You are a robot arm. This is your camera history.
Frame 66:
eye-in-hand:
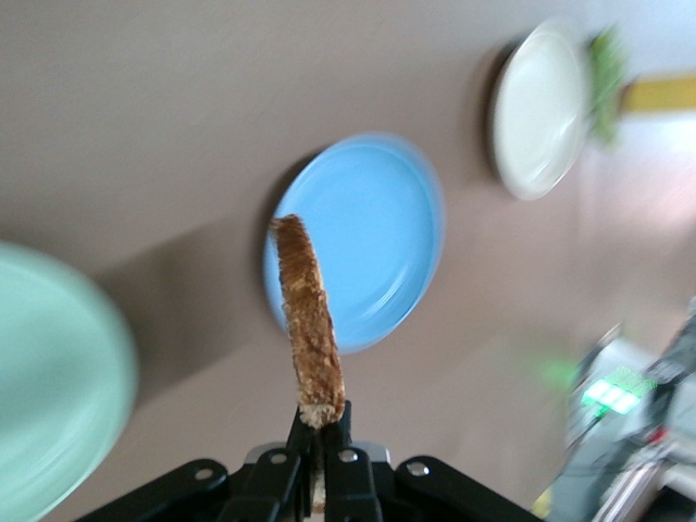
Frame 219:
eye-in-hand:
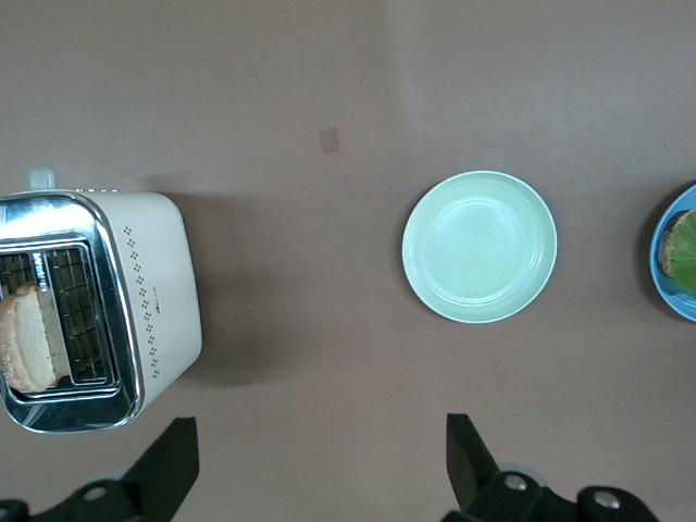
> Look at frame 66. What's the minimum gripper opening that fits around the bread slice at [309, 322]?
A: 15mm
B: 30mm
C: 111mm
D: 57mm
A
